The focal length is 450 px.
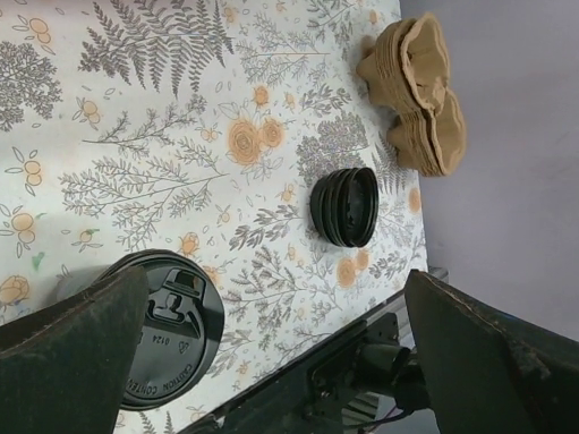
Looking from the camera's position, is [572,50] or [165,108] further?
[572,50]

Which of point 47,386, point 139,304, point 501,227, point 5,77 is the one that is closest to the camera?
point 47,386

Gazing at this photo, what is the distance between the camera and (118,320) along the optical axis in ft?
0.400

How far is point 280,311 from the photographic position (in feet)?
1.529

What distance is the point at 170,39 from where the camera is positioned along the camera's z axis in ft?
1.229

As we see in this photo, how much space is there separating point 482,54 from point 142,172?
55.4 cm

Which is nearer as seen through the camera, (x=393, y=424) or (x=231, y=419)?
(x=231, y=419)

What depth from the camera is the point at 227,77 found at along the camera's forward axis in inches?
16.55

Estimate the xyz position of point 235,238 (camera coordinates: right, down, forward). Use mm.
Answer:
(-52, 21, 421)

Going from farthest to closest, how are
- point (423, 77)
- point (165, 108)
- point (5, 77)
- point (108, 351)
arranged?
point (423, 77) → point (165, 108) → point (5, 77) → point (108, 351)

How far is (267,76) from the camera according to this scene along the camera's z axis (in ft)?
1.519

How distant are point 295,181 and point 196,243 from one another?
0.147m

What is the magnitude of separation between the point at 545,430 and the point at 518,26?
0.695 meters

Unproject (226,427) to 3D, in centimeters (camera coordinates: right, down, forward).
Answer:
(-6.0, 19.8, 41.0)

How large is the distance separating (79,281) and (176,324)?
4.11 inches

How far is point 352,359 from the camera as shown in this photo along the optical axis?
54.9cm

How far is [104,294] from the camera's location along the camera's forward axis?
0.372 feet

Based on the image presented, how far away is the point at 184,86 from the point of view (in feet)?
1.258

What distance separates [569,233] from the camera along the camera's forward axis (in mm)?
643

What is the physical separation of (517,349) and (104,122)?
0.319m

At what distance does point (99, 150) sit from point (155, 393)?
7.16 inches

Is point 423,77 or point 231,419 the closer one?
point 231,419

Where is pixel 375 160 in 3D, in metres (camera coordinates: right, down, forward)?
(0.119, -0.078, 0.620)
